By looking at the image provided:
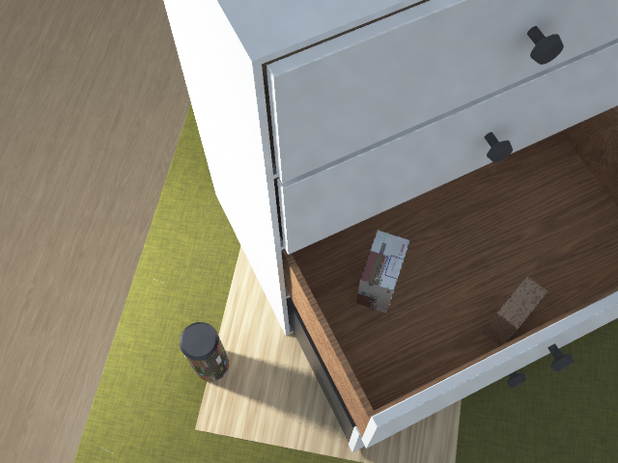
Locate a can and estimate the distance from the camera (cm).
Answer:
(204,351), 93.2 cm

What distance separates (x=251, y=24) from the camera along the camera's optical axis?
0.49 m

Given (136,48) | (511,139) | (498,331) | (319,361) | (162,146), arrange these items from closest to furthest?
(511,139), (498,331), (319,361), (162,146), (136,48)

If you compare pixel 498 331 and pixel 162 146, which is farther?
pixel 162 146

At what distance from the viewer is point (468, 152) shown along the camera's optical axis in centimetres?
76.1

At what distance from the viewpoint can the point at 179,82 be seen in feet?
7.48

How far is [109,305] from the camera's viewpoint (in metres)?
1.96

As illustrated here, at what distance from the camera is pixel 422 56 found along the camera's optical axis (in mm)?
550

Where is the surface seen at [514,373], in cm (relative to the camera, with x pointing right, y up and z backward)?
(28.1, -19.5, -96.2)

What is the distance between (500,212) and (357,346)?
0.914 feet

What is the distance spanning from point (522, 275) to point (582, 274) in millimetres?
80

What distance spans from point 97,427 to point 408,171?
2.021 feet

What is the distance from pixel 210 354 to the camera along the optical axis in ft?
3.06

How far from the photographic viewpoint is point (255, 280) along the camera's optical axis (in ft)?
3.67

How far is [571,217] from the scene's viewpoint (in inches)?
38.11

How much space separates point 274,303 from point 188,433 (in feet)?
0.74

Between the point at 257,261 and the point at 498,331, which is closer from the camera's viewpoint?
the point at 498,331

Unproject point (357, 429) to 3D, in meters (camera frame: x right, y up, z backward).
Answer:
(0.060, -0.244, -0.862)
